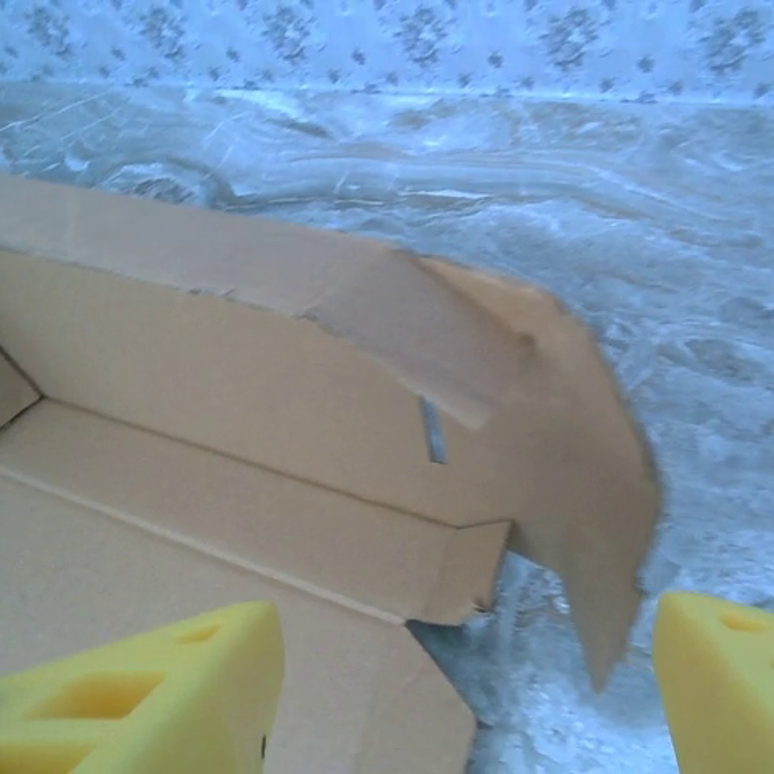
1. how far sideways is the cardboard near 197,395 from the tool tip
left: 12.5 centimetres
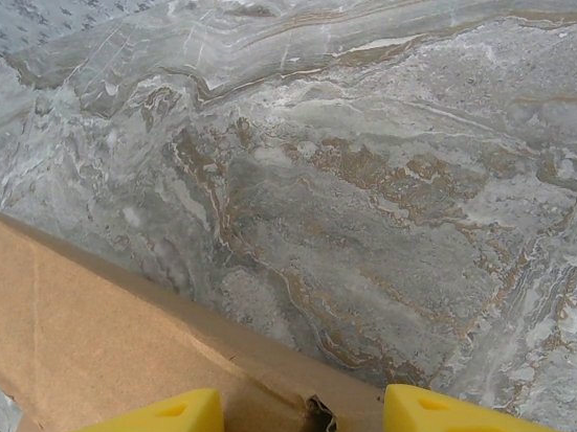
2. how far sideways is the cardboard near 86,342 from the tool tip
left: 6.6 centimetres
